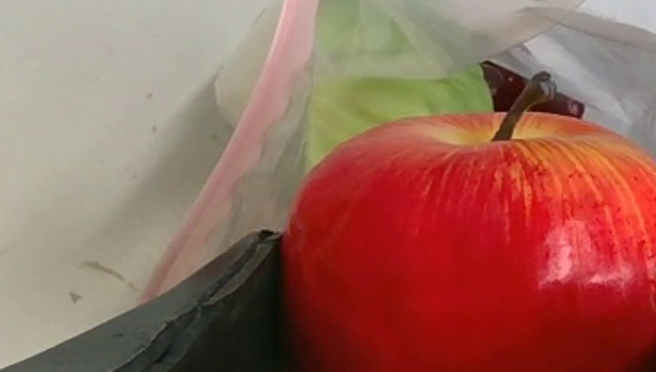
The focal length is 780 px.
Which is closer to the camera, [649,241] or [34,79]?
[649,241]

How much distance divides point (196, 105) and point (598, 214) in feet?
1.047

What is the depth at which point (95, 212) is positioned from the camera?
1.278 feet

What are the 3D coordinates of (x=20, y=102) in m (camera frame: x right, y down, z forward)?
(-0.136, -0.039, 0.388)

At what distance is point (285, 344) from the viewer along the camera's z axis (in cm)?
13.5

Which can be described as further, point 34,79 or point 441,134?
point 34,79

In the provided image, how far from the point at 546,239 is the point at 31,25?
1.124ft

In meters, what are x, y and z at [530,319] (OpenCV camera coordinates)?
(0.028, 0.018, 0.103)

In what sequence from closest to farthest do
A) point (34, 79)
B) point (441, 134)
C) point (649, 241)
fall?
point (649, 241) < point (441, 134) < point (34, 79)

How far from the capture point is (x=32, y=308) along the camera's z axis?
1.240 feet

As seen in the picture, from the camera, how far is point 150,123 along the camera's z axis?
15.77 inches

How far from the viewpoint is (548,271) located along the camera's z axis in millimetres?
103

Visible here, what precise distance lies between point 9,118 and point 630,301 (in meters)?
0.338

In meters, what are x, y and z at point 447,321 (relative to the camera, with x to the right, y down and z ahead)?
(0.017, 0.019, 0.106)

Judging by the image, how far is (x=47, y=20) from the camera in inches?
15.59

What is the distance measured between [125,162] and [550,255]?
1.041 feet

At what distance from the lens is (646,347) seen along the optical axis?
0.345ft

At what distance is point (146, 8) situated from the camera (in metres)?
0.408

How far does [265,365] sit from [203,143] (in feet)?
0.931

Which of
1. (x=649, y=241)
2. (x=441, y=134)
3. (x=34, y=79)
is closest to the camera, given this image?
(x=649, y=241)

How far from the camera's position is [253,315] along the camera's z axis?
0.124 meters

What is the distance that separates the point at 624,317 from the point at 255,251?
0.063 meters
